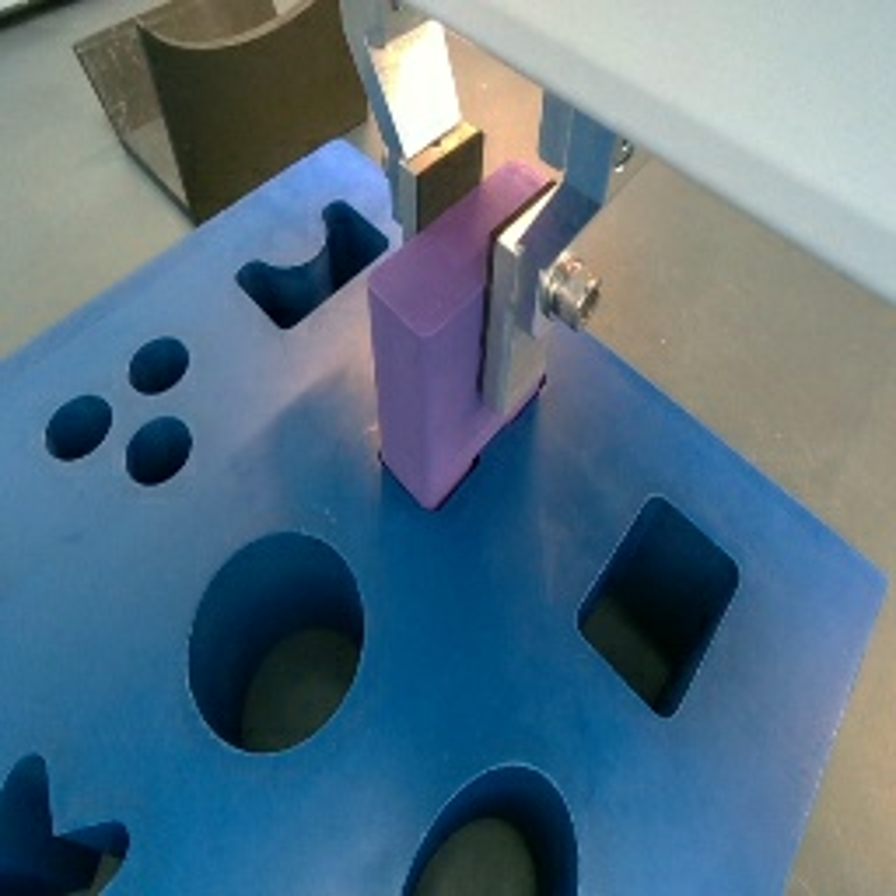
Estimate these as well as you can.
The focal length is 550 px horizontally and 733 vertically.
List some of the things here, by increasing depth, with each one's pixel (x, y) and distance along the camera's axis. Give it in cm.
1. blue shape sorter board: [617, 642]; 19.0 cm
2. brown curved block: [239, 110]; 27.0 cm
3. brown curved block: [113, 61]; 30.2 cm

